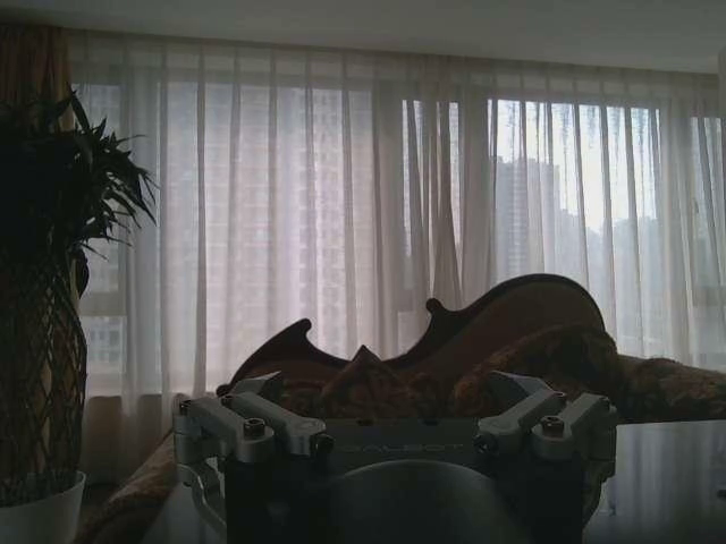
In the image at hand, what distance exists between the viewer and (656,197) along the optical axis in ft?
8.938

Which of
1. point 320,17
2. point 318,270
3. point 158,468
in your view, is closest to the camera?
point 158,468

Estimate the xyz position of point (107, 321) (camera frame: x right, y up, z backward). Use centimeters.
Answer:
(-131.2, -23.3, -226.7)

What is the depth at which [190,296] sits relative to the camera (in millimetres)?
2305

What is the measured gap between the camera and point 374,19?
204.4 centimetres

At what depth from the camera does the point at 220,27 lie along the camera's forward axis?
214.0cm

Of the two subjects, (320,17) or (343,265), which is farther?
(343,265)

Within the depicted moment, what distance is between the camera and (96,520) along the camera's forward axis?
81.7cm

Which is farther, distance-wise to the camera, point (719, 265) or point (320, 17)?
point (719, 265)

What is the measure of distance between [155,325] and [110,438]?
24.07 inches

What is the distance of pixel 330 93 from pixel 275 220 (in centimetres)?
77.1

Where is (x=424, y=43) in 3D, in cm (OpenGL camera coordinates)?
(31.7, 120.2, -229.0)

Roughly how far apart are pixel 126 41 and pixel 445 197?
73.82 inches

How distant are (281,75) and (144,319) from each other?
1.485 meters

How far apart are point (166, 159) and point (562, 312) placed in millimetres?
2067

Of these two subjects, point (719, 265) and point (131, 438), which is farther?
point (719, 265)

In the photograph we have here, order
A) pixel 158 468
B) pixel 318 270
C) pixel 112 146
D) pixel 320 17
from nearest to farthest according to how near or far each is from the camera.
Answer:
pixel 158 468
pixel 112 146
pixel 320 17
pixel 318 270

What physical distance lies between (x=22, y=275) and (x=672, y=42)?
303.6cm

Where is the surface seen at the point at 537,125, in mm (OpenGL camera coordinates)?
(1039, 904, -2653)

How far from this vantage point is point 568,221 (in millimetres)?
2647

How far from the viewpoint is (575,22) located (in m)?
2.032

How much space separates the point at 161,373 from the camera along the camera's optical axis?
2.263 meters

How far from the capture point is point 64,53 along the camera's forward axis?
7.099 ft
